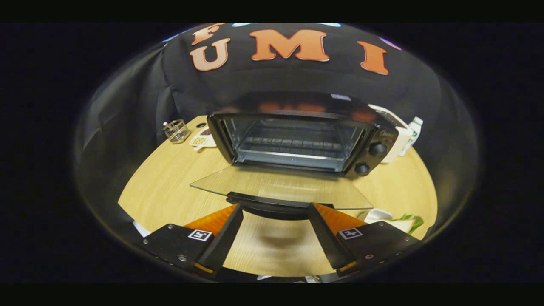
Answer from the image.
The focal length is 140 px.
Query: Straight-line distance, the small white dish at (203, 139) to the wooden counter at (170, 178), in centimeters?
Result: 22.0 centimeters
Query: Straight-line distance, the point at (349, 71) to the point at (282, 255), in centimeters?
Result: 73.3 centimeters
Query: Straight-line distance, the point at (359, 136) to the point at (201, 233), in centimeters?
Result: 27.2 centimeters
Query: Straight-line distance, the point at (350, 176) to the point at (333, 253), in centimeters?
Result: 26.9 centimeters
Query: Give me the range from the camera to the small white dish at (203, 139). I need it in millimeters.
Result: 495 millimeters
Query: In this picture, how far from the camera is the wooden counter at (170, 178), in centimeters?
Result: 36.8 centimeters
